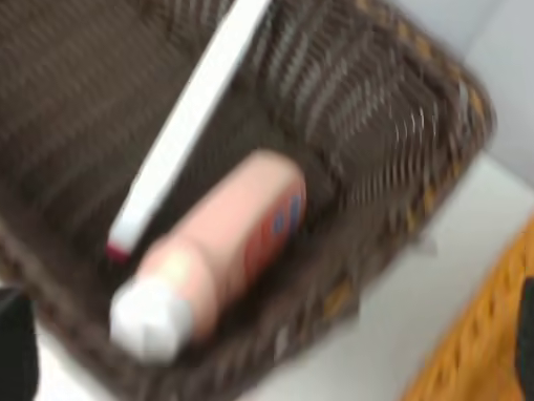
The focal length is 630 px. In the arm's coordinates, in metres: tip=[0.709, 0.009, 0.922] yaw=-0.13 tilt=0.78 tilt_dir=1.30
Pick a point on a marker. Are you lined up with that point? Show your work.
Marker: at (211, 78)
Where the gripper would land if lowered straight down: (203, 378)
Gap right in the image ≈ -0.003 m
Gap up in the image ≈ 0.160 m
Image right, in the arm's axes = (cos(yaw), sin(yaw)) = (cos(-0.13), sin(-0.13)) = (0.992, -0.130)
Image up, in the arm's axes = (-sin(yaw), cos(yaw)) = (0.130, 0.992)
Move = gap right × image right + gap up × image up = -0.003 × (0.992, -0.130) + 0.160 × (0.130, 0.992) = (0.018, 0.159) m
Target = tip + move = (0.709, 0.009) + (0.018, 0.159) = (0.727, 0.168) m
Length of the move = √(0.018² + 0.159²) = 0.160 m
Lined up (within 0.02 m)? 0.160 ≥ 0.02, so no
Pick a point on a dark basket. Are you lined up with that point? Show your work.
Dark basket: at (71, 12)
Where the gripper would land if lowered straight down: (203, 378)
Gap right in the image ≈ -0.096 m
Gap up in the image ≈ 0.242 m
Image right, in the arm's axes = (cos(yaw), sin(yaw)) = (cos(-0.13), sin(-0.13)) = (0.992, -0.130)
Image up, in the arm's axes = (-sin(yaw), cos(yaw)) = (0.130, 0.992)
Move = gap right × image right + gap up × image up = -0.096 × (0.992, -0.130) + 0.242 × (0.130, 0.992) = (-0.064, 0.253) m
Target = tip + move = (0.709, 0.009) + (-0.064, 0.253) = (0.645, 0.262) m
Length of the move = √((-0.064)² + 0.253²) = 0.261 m
Lined up (within 0.02 m)? 0.261 ≥ 0.02, so no
